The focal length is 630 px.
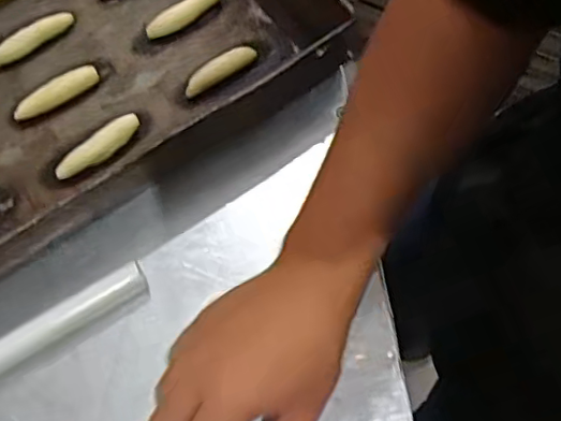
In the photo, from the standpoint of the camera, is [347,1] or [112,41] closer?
[347,1]

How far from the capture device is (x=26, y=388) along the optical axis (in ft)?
1.33

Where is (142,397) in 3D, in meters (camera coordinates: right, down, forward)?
(-0.089, 0.120, 0.406)

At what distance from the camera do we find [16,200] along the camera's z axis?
0.46 m

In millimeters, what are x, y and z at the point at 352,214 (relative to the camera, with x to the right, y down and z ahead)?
(38, 2, 339)

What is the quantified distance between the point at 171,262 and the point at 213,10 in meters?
0.22

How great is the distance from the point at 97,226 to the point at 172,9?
19.1 centimetres

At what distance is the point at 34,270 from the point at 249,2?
0.898 ft

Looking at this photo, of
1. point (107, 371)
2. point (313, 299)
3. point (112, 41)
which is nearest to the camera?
point (313, 299)

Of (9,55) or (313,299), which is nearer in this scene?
(313,299)

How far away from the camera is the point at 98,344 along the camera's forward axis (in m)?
0.41

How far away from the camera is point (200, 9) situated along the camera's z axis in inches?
20.13

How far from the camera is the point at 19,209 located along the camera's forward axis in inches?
17.84

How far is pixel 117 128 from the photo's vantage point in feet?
1.53

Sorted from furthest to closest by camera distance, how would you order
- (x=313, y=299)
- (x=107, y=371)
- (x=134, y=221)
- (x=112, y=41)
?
(x=112, y=41), (x=134, y=221), (x=107, y=371), (x=313, y=299)

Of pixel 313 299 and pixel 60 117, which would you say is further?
pixel 60 117

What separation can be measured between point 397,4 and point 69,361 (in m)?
0.30

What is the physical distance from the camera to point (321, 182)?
1.173 ft

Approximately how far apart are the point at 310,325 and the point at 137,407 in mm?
144

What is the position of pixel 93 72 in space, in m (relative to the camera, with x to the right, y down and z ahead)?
(-0.146, -0.108, 0.488)

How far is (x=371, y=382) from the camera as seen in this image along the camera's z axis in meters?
0.41

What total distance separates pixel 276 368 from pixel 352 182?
0.11 m

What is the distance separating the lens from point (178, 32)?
51.1 cm
